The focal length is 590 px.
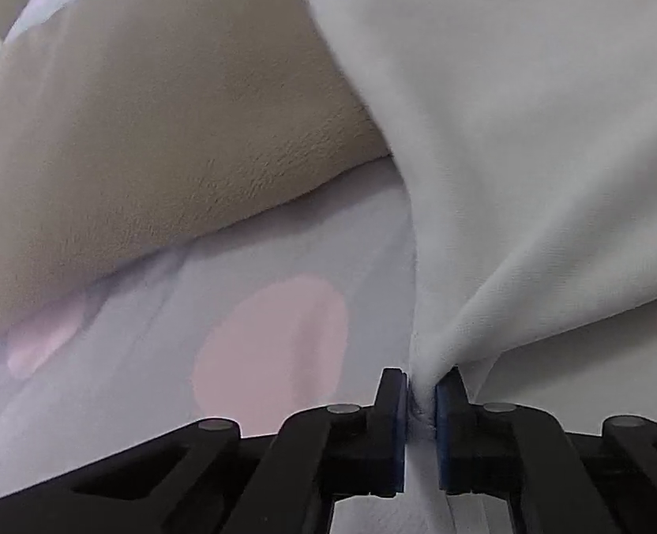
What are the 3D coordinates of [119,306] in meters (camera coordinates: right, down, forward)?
(-0.108, 0.020, 0.289)

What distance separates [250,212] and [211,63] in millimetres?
74

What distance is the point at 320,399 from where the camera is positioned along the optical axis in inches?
8.41

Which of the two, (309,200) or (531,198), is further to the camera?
(309,200)

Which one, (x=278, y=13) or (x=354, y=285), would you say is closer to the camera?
(x=354, y=285)

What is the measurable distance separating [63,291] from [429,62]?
21.8 cm

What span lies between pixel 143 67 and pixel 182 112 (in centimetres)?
4.4

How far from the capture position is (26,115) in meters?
0.317

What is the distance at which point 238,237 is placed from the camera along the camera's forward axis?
0.904ft

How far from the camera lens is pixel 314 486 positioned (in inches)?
3.13

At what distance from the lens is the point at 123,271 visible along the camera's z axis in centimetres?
30.1

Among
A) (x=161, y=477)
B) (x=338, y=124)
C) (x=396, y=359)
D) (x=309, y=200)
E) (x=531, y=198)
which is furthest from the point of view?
(x=309, y=200)

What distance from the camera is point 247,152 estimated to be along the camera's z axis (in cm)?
24.9

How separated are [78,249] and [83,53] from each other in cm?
12.4

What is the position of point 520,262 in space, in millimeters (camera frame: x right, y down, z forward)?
(55, -1, 162)

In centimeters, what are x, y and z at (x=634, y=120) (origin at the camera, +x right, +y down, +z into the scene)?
(10.0, -4.8, 17.1)

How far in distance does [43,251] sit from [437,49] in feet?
0.707

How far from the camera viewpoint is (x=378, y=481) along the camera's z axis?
9.5 centimetres

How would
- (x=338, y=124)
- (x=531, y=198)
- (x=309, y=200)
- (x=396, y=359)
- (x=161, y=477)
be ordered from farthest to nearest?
(x=309, y=200), (x=338, y=124), (x=396, y=359), (x=531, y=198), (x=161, y=477)

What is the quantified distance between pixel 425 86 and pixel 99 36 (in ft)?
0.713

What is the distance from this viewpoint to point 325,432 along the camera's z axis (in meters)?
0.096

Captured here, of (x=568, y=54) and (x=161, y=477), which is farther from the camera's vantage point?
(x=568, y=54)

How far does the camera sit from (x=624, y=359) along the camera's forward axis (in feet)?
0.566
